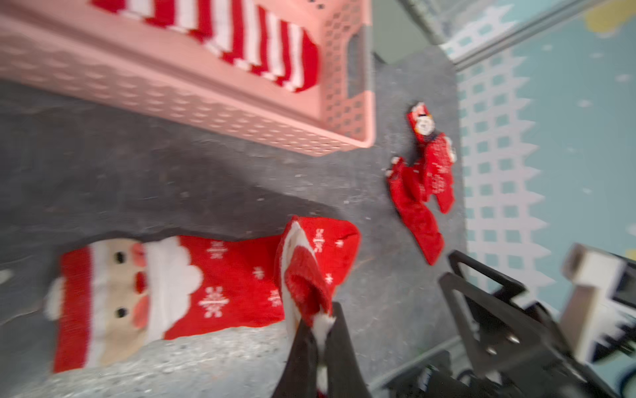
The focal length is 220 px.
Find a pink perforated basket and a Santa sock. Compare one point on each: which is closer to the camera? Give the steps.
Pink perforated basket: at (74, 50), depth ≈ 10.8 cm
Santa sock: at (402, 178), depth ≈ 40.8 cm
Comparison: 10.8 < 40.8
Closer to the camera: pink perforated basket
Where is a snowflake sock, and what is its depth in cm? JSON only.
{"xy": [133, 293], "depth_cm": 16.0}
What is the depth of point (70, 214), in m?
0.156
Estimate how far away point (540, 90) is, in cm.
58.4
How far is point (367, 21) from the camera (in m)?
0.265
